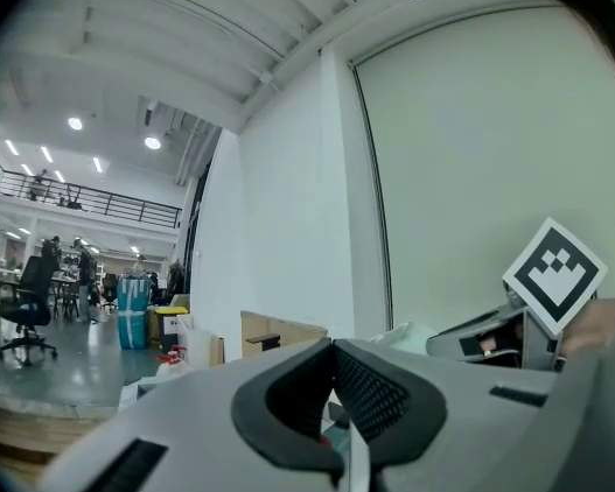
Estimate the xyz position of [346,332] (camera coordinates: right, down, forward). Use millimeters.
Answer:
(96, 227, 418)

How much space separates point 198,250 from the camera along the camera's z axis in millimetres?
2055

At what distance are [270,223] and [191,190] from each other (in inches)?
251.66

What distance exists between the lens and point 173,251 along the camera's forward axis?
5.326 m

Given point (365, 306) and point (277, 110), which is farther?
point (277, 110)

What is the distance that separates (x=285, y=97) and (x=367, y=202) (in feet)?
3.990

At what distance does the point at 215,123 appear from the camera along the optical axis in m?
1.511

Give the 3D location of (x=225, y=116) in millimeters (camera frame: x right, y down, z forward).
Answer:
(-841, -1289, 1488)

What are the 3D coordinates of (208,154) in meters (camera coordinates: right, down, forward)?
(-3.110, -2.820, 4.874)

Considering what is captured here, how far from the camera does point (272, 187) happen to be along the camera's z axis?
2.994ft

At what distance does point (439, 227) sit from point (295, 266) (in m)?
0.513

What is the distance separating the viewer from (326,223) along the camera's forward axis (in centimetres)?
54.2

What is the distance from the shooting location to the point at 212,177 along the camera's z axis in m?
2.292

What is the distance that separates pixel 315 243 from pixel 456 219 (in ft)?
1.539

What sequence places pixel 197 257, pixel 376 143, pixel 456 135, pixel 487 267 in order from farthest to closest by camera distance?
pixel 197 257
pixel 376 143
pixel 456 135
pixel 487 267

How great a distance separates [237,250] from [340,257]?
0.822 m

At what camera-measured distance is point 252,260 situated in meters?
0.916

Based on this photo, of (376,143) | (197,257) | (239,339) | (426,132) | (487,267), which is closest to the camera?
(487,267)

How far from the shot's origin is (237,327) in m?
0.956

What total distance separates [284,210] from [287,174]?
195 millimetres

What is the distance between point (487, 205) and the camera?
36.9 centimetres

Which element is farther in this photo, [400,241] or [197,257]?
[197,257]

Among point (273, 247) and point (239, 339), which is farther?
point (239, 339)
